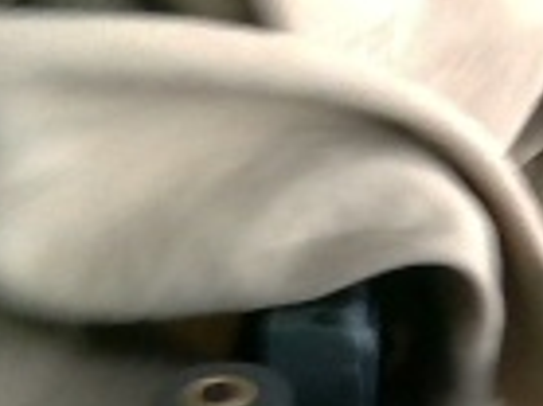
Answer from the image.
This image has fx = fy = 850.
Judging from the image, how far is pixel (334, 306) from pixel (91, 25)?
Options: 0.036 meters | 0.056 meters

0.036 meters

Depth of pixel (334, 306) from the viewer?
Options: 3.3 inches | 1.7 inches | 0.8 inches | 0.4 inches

3.3 inches

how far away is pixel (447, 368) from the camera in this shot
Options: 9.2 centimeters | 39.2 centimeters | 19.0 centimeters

9.2 centimeters

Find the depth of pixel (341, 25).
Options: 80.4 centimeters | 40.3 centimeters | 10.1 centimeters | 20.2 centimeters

10.1 centimeters

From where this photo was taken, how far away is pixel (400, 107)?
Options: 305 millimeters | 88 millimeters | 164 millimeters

88 millimeters

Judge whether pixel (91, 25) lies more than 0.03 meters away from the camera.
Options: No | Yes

Yes

